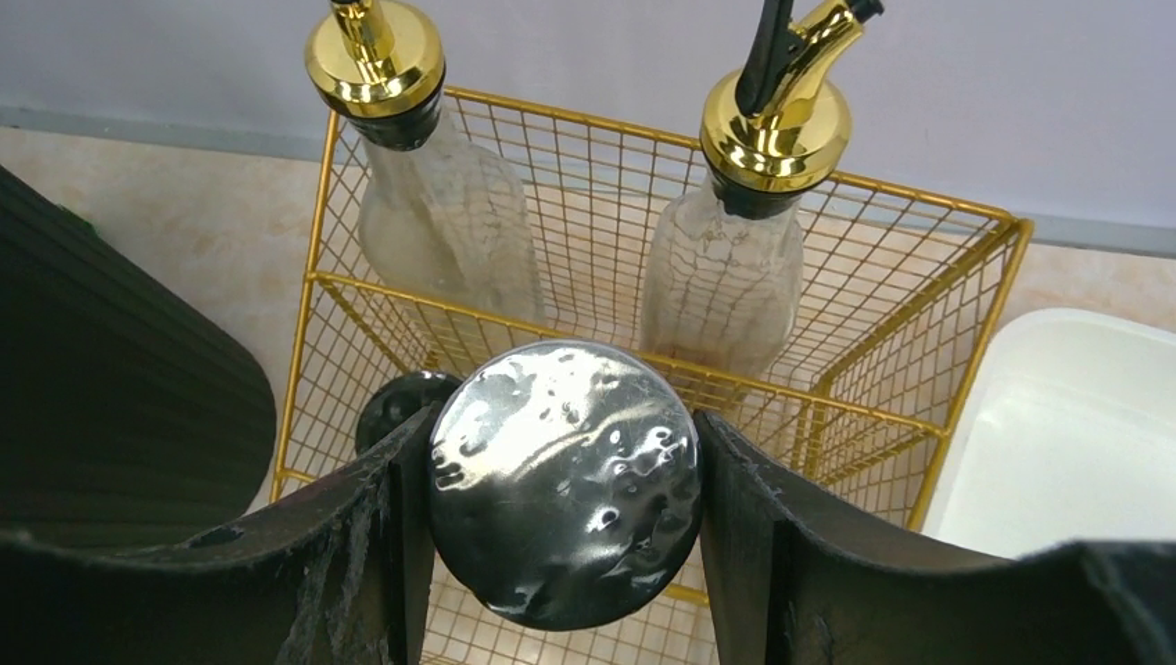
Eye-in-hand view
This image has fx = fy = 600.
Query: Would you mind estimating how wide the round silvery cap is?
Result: approx. 5.2 cm
